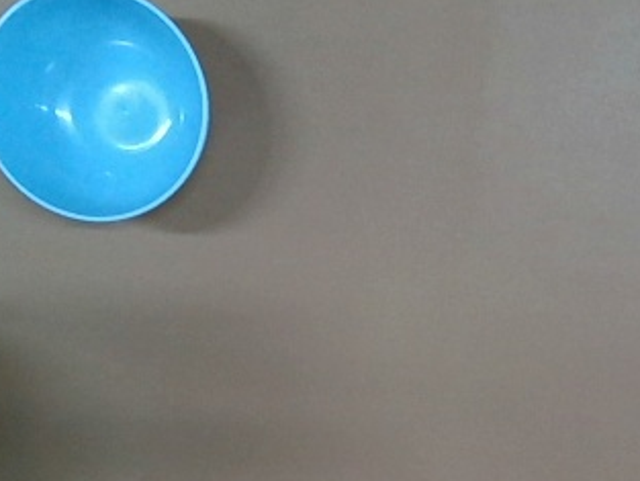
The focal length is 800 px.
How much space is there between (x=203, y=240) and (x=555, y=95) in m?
0.250

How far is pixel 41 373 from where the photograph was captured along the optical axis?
57.0 centimetres

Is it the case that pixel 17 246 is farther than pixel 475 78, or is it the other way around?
pixel 17 246

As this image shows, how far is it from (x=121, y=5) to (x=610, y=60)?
0.299m

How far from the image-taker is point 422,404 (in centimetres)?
53.7

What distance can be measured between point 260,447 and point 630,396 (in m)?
0.261

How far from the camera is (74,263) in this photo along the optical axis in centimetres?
56.0

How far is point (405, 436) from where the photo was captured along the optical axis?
0.540m

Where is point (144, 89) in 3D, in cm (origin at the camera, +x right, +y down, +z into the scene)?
(-10.8, -9.3, 53.2)

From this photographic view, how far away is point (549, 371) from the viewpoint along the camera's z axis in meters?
0.524

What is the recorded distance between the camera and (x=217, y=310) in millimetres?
550

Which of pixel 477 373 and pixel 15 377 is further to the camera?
pixel 15 377

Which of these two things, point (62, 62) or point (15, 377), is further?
point (15, 377)

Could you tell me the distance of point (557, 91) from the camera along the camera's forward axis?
1.667 ft

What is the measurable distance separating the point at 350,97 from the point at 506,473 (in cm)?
27.7

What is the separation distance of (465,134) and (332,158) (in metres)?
0.088

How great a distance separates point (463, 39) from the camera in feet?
1.684

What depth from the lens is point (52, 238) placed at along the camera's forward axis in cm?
56.0

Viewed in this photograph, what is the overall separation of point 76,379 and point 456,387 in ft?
0.861

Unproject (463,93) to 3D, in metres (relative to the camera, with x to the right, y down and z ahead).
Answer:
(0.093, -0.094, 0.516)

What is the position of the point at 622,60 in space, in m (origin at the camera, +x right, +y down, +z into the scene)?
(0.194, -0.116, 0.501)
